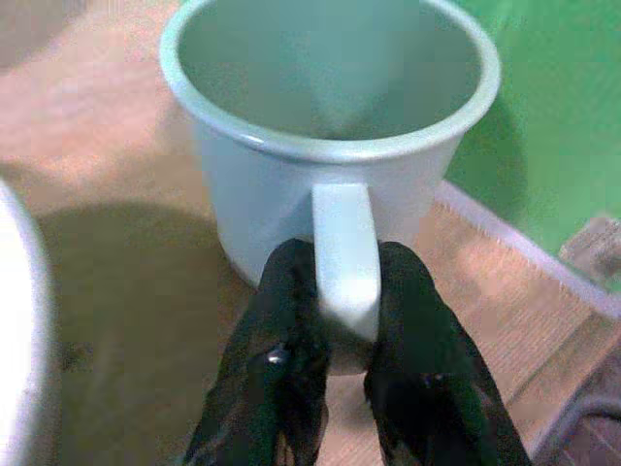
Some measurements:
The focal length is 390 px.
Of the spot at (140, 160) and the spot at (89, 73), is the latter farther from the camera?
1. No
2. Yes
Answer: 2. Yes
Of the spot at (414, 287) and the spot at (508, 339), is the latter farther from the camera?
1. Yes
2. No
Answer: 1. Yes
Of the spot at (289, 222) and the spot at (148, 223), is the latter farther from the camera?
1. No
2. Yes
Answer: 2. Yes
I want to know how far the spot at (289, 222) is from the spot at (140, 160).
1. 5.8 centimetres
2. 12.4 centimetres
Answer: 2. 12.4 centimetres
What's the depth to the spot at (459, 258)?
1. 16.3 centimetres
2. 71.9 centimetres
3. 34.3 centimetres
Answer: 1. 16.3 centimetres
